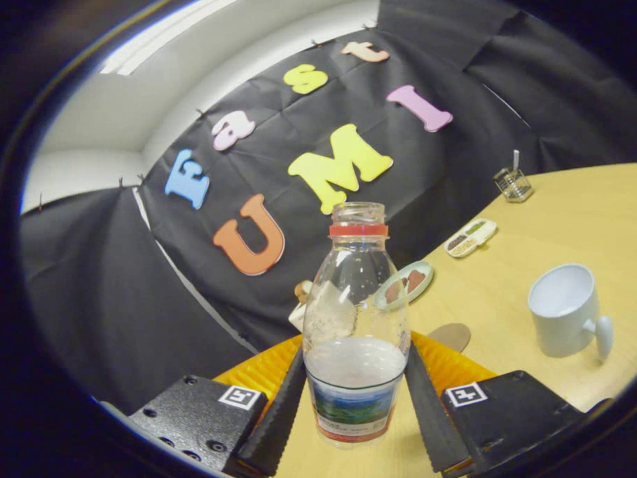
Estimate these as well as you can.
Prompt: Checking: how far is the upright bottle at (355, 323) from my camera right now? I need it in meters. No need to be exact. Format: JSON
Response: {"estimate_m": 0.10}

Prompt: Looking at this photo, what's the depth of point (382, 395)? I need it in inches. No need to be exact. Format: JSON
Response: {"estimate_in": 3}

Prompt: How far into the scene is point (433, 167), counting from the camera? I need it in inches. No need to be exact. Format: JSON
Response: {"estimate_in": 30}

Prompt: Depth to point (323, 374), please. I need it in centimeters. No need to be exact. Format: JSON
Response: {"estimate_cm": 9}

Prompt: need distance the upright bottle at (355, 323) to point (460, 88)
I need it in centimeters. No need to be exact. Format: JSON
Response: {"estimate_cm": 122}

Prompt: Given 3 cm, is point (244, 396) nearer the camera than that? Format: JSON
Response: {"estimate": false}

